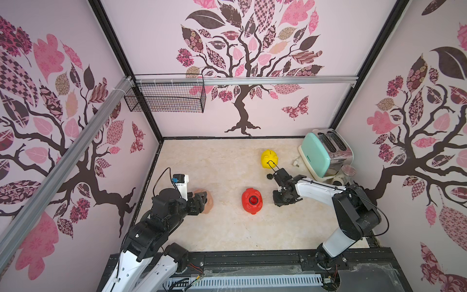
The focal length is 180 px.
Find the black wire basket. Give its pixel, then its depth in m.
(159, 93), 0.965 m
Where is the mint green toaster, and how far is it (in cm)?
(325, 153), 91.6 cm
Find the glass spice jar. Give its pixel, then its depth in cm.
(344, 175), 88.4 cm
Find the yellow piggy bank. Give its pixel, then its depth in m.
(269, 158), 1.017 m
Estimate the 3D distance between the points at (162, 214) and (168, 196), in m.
0.05
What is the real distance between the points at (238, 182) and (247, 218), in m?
0.21
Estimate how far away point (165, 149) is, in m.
1.17
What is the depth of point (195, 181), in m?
1.02
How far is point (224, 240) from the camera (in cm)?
81.7
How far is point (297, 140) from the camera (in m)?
1.23
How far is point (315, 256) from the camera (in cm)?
75.6
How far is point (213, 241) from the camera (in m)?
0.81
